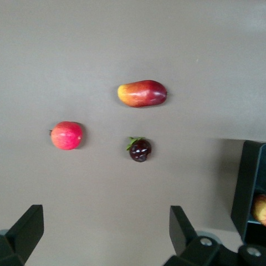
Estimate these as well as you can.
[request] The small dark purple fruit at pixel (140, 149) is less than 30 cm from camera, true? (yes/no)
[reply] no
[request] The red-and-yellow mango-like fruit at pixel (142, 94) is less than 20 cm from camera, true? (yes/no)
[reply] no
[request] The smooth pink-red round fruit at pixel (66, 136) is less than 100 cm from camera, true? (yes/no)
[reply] yes
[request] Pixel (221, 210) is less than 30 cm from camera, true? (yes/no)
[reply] no
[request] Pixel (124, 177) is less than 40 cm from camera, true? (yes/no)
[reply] no
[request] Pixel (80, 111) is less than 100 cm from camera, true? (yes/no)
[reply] yes
